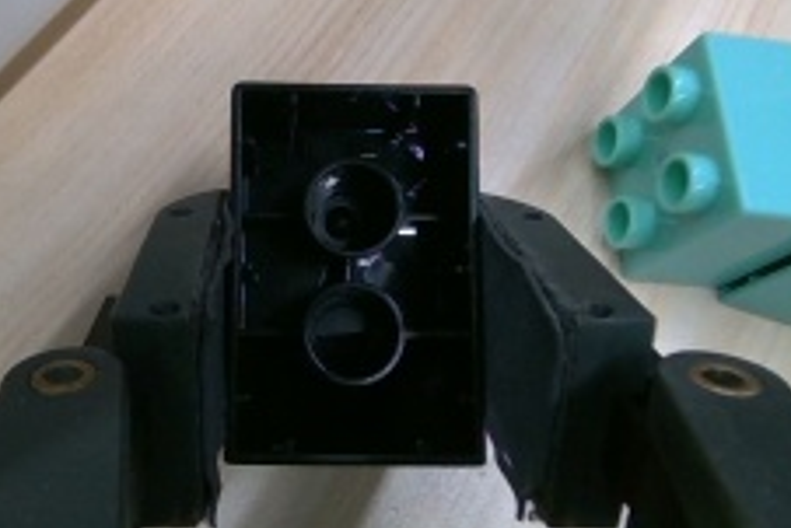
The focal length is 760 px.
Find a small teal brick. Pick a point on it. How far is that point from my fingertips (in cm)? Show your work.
Where the fingertips would meet: at (351, 270), depth ≈ 11.4 cm
Small teal brick: at (715, 159), depth ≈ 11.4 cm
Ahead = object depth - fingertip depth = 11.4 - 11.4 = 0.0 cm
Right of the fingertips ≈ 5.5 cm
Down from the fingertips ≈ -1.7 cm
Straight-line distance = sqrt(ahead^2 + right^2 + down^2) = sqrt(0.0^2 + 5.5^2 + (-1.7)^2) = 5.8 cm
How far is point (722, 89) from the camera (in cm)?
11.6
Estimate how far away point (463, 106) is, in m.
0.089
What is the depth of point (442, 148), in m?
0.090
